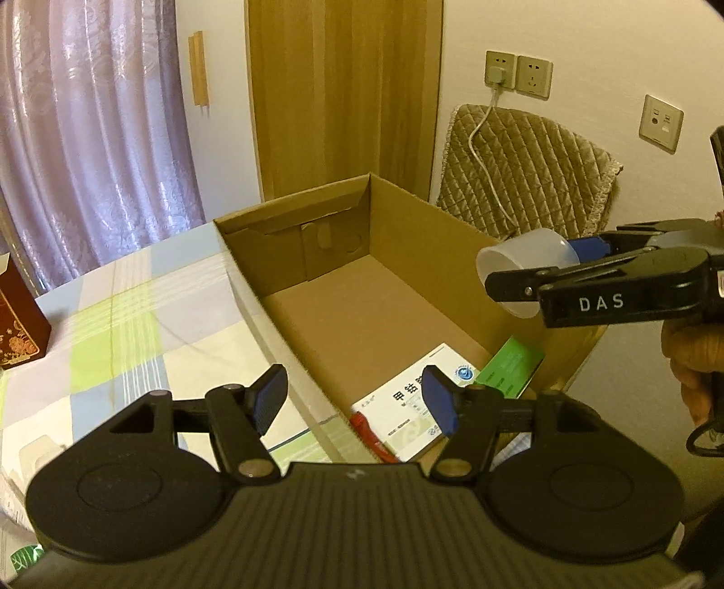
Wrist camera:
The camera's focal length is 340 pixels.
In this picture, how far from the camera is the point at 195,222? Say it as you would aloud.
One hundred thirty-seven centimetres.
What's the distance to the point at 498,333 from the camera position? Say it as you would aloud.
Thirty-three centimetres.
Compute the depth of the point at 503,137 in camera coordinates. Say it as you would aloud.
Sixty-two centimetres.
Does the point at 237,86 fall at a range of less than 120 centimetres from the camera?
Yes.
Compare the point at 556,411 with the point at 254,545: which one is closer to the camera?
The point at 254,545.
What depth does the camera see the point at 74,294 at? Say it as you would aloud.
Forty-three centimetres.
